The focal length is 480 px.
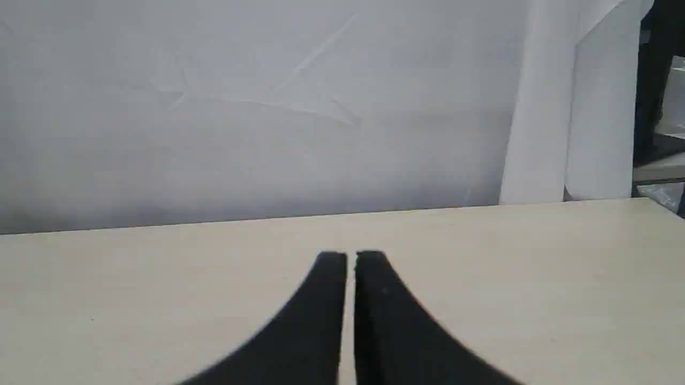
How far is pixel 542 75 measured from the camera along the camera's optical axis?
0.682m

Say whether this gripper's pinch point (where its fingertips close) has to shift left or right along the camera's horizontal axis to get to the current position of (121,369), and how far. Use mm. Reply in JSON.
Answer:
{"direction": "left", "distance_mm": 193}

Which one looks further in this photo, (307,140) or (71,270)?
(307,140)

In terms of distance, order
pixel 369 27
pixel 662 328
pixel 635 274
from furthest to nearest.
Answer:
pixel 369 27 → pixel 635 274 → pixel 662 328

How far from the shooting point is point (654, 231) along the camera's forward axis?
638 millimetres

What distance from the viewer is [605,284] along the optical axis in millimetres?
522

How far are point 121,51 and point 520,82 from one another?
0.551 metres

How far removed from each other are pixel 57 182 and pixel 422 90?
54.6cm

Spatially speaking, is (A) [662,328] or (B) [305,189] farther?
(B) [305,189]

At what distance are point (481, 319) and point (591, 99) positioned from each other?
404mm

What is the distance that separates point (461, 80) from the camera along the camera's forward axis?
0.687m

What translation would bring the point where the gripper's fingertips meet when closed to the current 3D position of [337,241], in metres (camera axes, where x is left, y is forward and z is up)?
(0.009, 0.514, -0.054)

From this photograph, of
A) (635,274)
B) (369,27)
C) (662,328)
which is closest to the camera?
(662,328)

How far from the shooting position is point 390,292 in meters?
0.093

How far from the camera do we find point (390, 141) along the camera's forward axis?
0.715 metres

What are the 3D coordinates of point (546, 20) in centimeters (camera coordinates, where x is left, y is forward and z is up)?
(-27.7, 65.4, 21.9)

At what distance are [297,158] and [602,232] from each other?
1.419 ft

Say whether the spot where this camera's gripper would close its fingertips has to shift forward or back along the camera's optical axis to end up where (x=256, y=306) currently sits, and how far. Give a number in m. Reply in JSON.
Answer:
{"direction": "forward", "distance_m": 0.380}

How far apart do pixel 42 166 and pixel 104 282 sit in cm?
25.0

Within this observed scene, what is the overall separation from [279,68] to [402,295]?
606 mm

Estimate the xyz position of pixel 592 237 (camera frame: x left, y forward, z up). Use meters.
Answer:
(-0.326, 0.629, -0.073)

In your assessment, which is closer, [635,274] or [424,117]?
[635,274]

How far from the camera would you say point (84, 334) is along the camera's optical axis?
46.4 cm

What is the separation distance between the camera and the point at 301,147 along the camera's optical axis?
0.709 m

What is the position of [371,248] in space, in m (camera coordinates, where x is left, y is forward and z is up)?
(-0.036, 0.613, -0.087)

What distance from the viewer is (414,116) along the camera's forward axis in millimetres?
703

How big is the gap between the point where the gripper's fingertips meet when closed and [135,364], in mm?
379
